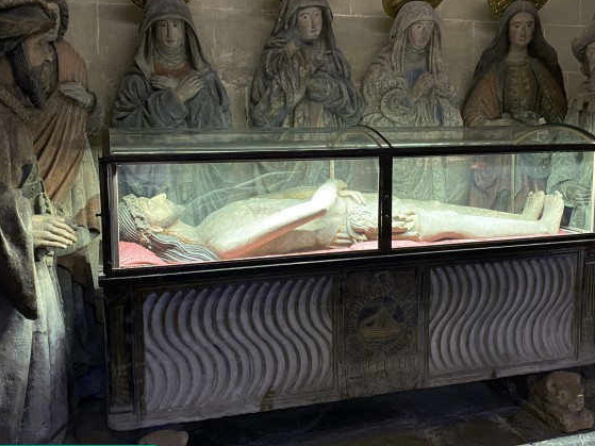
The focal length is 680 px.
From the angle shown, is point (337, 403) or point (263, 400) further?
point (337, 403)

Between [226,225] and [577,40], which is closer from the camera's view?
[226,225]

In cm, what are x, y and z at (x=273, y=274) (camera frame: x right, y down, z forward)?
(-10, 20, 275)

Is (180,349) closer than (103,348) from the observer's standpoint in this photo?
Yes

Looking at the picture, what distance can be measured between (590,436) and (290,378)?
1497 mm

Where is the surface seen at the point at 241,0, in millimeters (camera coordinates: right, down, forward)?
(-344, -1355, 4118)

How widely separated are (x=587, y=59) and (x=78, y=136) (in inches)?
109

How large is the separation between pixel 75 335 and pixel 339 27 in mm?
2430

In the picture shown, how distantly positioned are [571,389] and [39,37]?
2.89 meters

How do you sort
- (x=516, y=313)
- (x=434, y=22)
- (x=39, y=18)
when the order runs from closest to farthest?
(x=39, y=18) → (x=516, y=313) → (x=434, y=22)

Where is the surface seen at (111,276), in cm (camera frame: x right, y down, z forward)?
(-68, 19, 256)

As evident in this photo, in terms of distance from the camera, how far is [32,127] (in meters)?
3.28

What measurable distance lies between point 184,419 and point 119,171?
3.48 ft

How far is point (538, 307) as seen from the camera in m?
3.28

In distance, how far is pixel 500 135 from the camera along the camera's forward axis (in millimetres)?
3230

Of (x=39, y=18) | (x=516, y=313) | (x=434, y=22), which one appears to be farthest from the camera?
(x=434, y=22)

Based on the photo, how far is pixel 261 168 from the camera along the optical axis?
2.74 m

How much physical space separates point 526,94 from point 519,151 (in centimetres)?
159

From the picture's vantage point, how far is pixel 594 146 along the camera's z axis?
306cm

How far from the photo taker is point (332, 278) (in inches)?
116

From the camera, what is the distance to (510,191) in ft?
10.1

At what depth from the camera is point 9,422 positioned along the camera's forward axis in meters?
2.71

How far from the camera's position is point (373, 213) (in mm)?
2861
